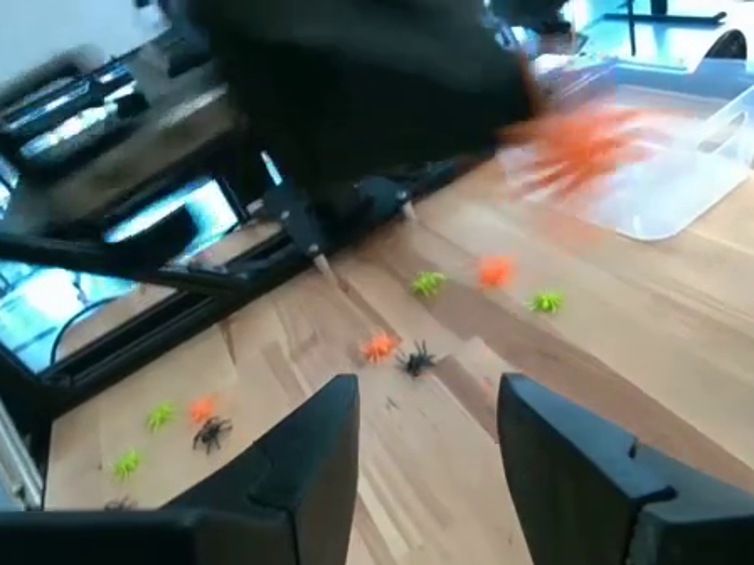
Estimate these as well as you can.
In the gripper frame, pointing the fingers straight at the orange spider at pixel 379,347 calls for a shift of 1.4 centimetres left and 13.3 centimetres down.
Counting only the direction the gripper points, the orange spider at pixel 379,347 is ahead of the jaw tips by 30.5 centimetres.
